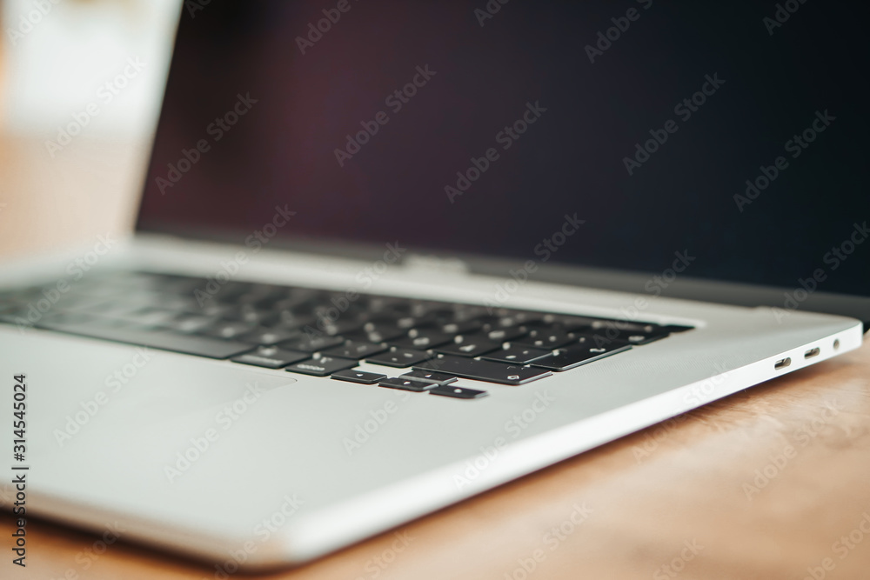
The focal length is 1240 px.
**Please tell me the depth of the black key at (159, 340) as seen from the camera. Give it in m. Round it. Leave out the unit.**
0.42

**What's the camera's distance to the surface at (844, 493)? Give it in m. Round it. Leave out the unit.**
0.32

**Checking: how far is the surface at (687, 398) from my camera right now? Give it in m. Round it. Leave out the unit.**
0.35

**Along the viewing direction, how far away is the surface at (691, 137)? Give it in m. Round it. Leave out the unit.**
0.45

